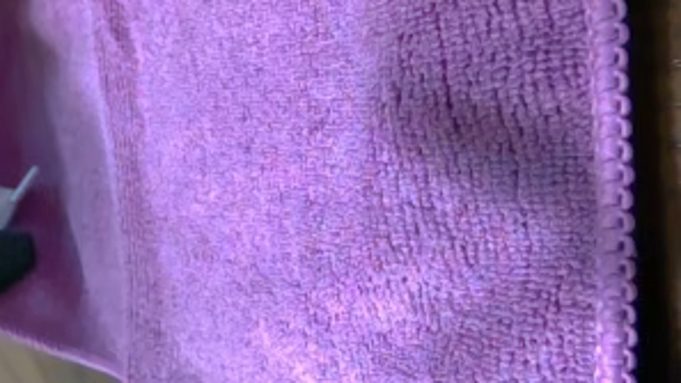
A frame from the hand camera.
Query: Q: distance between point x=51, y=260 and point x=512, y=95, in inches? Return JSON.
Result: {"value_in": 9}
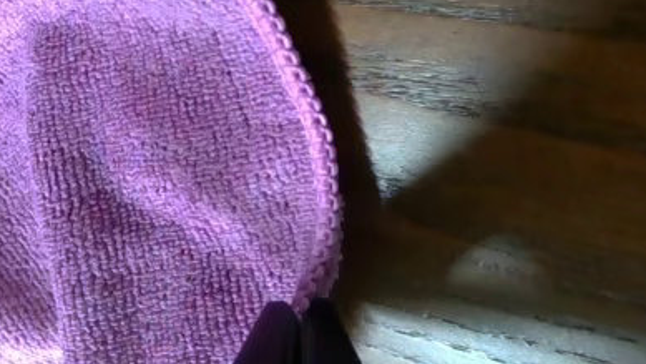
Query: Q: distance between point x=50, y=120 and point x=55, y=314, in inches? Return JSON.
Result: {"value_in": 2}
